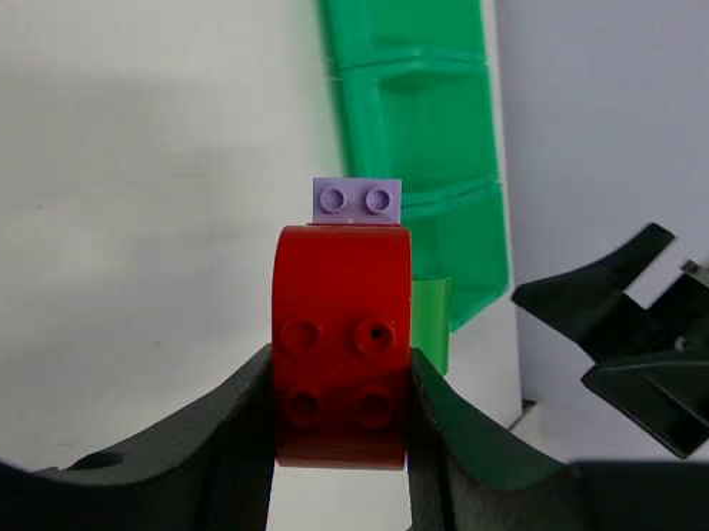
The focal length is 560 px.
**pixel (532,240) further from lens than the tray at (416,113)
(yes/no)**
yes

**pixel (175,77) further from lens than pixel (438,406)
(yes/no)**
yes

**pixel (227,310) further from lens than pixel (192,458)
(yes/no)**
yes

